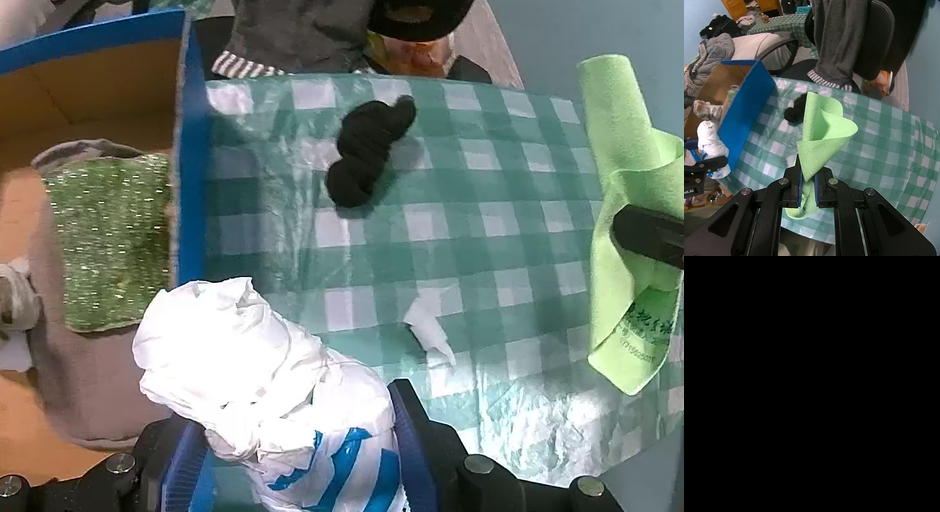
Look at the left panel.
the green-and-white checked cloth at pixel (494, 209) camera depth - 30 cm
the small white scrap at pixel (429, 330) vs the glittery green cloth at pixel (108, 242) nearer - the glittery green cloth
the black sock at pixel (368, 151) physical width - 4 cm
